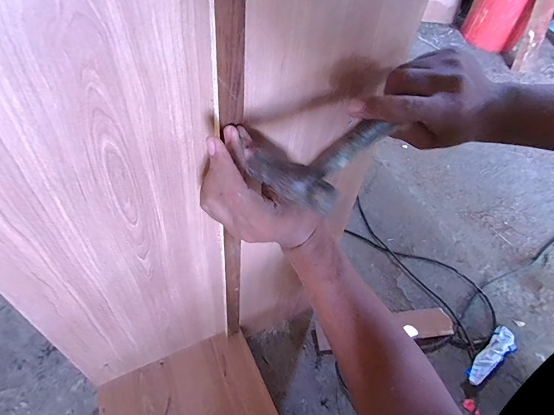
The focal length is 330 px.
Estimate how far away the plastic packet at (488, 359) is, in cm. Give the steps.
Opposite edges: (513, 333), (467, 379)
True size ≈ 14.8 cm
Size in the image = sqrt((513 - 467)^2 + (379 - 333)^2) = 65 px
Distance from the camera = focal length * true size / size in the image = 330 * 14.8 / 65 = 75.1 cm
